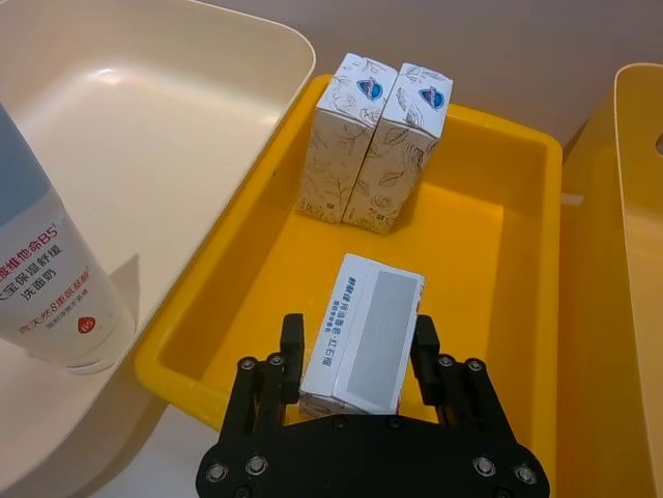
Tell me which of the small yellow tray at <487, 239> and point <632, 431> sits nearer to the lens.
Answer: point <632, 431>
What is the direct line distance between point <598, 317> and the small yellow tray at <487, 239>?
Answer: 14.5 cm
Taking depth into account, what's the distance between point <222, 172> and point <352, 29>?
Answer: 15.0 cm
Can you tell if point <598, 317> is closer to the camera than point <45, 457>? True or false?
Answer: false
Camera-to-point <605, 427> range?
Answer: 14.7 cm
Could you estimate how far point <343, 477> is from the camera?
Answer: 10.5 cm
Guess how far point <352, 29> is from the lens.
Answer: 30.5 cm
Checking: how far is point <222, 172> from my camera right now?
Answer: 33.4 cm
